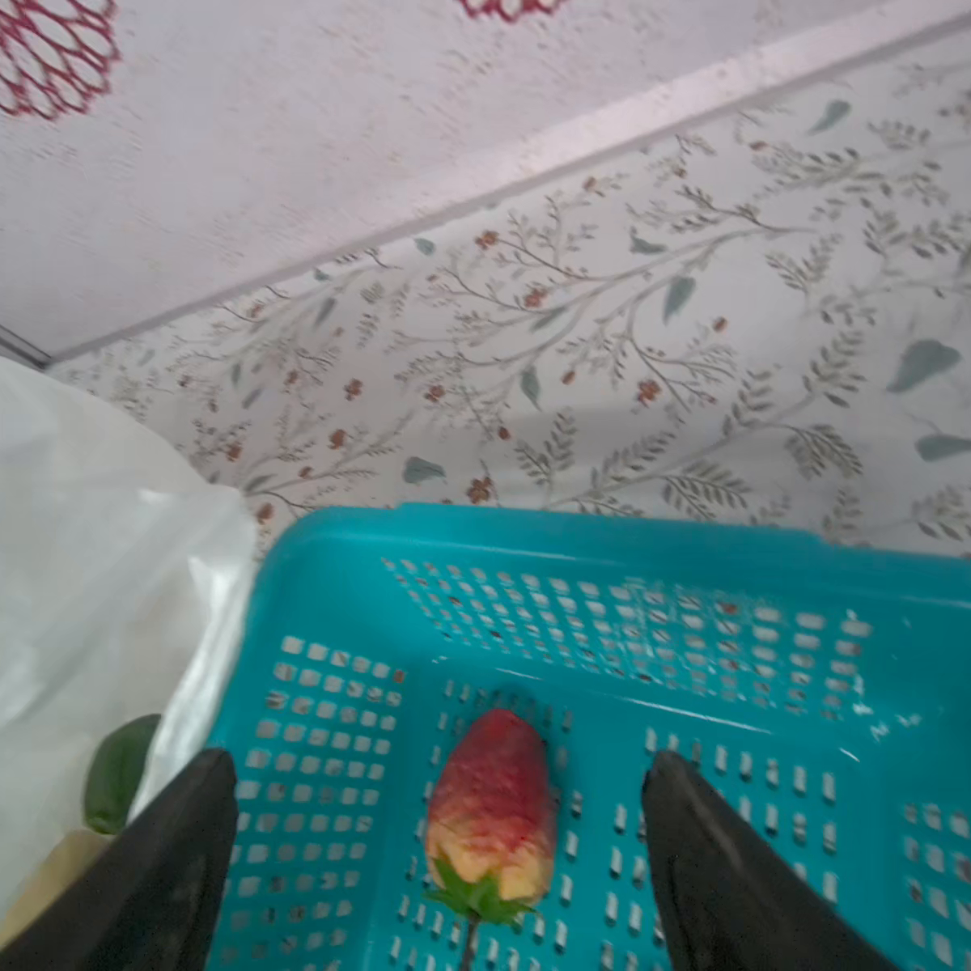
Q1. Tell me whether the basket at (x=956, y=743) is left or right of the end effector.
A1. Right.

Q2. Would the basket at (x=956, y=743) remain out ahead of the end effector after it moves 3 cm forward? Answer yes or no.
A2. Yes.

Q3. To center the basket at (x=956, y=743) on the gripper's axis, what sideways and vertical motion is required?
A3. 14.7 cm to the right and 4.5 cm down.

